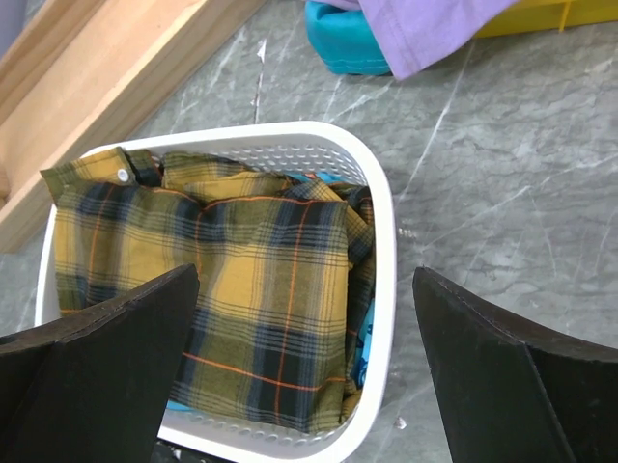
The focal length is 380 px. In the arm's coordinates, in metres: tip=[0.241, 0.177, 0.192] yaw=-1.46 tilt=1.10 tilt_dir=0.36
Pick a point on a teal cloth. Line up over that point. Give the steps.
Teal cloth: at (340, 34)
Where the gripper would land: (378, 282)
Gap right in the picture ≈ -0.033 m
Gap up in the picture ≈ 0.195 m
Picture right, in the arm's axes = (cos(yaw), sin(yaw)) = (cos(-1.46), sin(-1.46)) = (0.111, -0.994)
Picture up, in the arm's axes = (-sin(yaw), cos(yaw)) = (0.994, 0.111)
Move = gap right * picture right + gap up * picture up = -0.033 * (0.111, -0.994) + 0.195 * (0.994, 0.111) = (0.190, 0.054) m
Target = tip + move = (0.241, 0.177) + (0.190, 0.054) = (0.431, 0.231) m
Distance to move = sqrt(0.190^2 + 0.054^2) = 0.198 m
Lined up already (within 0.02 m)? 0.198 >= 0.02, so no
